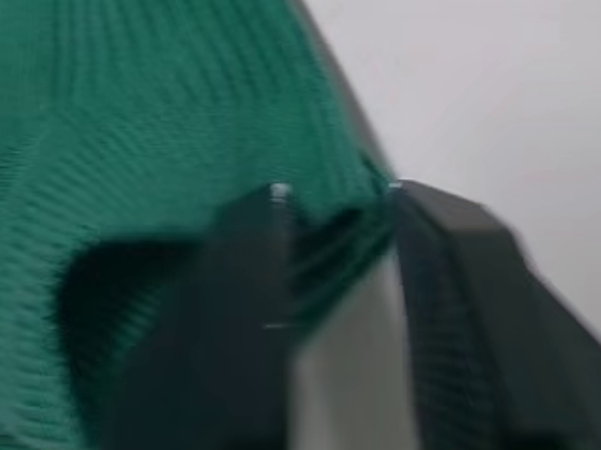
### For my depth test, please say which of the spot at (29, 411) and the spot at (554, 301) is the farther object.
The spot at (29, 411)

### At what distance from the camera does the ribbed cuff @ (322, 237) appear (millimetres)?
Roughly 99 mm

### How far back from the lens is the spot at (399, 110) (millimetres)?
Roughly 123 mm

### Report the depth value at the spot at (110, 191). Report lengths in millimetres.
Roughly 108 mm

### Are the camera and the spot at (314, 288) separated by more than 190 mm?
No

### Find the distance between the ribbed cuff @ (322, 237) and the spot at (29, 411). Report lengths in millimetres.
Roughly 43 mm

